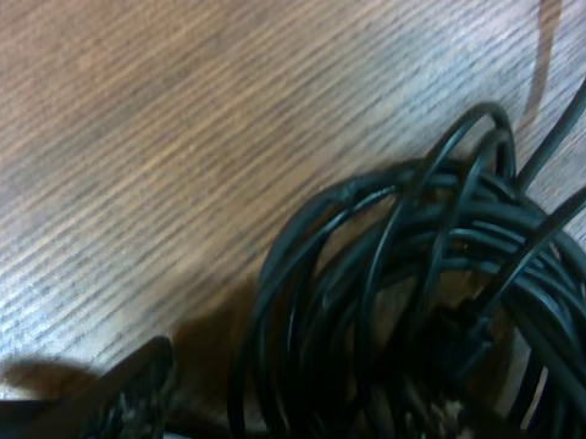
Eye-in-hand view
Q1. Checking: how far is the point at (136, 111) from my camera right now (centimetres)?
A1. Approx. 10 cm

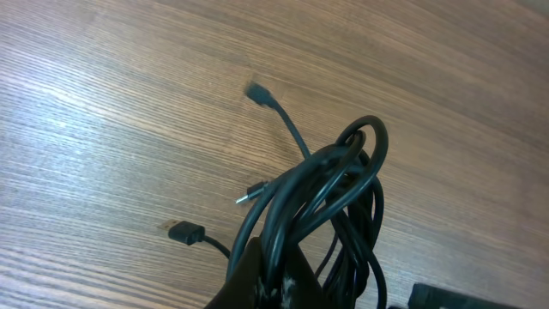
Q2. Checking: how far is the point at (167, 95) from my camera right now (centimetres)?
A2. Approx. 27 cm

